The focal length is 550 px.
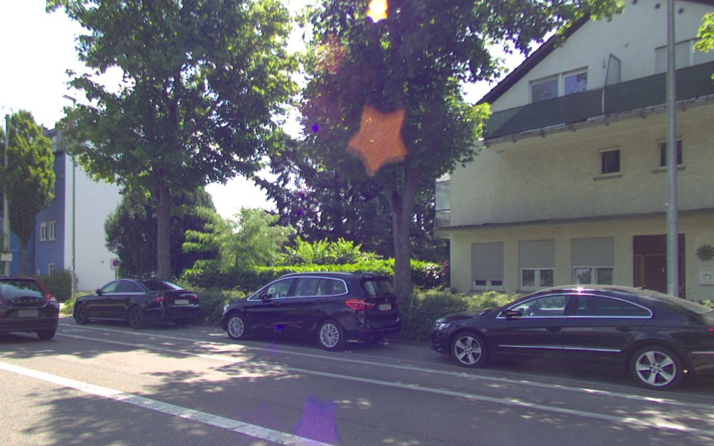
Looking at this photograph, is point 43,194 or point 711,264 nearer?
point 711,264

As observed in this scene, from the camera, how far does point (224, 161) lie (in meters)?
20.5

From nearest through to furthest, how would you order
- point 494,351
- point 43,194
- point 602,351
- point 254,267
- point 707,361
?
point 707,361 → point 602,351 → point 494,351 → point 254,267 → point 43,194

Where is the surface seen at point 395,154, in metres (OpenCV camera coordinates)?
(0.84, -1.53, 13.13)

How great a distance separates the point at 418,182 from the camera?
1406 cm

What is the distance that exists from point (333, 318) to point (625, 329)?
529 centimetres

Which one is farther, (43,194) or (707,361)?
(43,194)

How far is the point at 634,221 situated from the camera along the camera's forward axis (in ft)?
57.9

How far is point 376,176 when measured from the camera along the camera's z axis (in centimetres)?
1367

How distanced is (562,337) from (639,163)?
11085 mm

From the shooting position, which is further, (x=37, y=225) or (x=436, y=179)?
(x=37, y=225)

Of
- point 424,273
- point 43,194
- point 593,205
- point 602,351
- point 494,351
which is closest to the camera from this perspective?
point 602,351

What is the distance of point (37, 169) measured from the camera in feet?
98.3

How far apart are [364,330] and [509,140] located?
10780 mm

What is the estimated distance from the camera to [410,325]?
12980mm

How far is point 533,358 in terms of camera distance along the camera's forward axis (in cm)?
901

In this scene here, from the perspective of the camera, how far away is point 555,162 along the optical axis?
19.6m

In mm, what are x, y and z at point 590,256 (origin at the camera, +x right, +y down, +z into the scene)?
(7339, 1086, 18715)

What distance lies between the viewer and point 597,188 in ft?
61.2

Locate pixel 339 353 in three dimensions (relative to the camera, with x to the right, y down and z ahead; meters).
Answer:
(-0.37, 2.56, 11.05)

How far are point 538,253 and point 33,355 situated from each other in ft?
52.8

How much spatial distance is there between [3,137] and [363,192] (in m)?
23.1

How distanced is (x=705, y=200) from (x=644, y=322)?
403 inches
